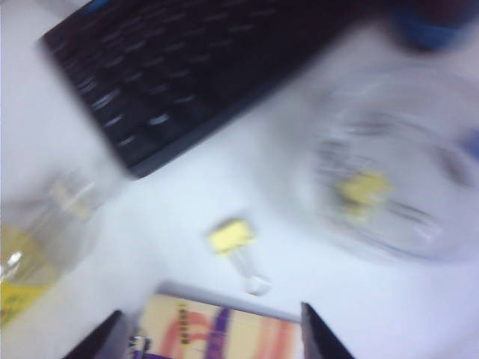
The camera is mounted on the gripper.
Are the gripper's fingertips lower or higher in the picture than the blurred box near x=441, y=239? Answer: The gripper's fingertips are lower in the picture.
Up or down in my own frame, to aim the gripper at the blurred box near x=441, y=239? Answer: It's down in the gripper's frame.
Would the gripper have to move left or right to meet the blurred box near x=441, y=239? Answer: The answer is right.
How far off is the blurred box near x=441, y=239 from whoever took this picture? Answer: Around 212 mm.
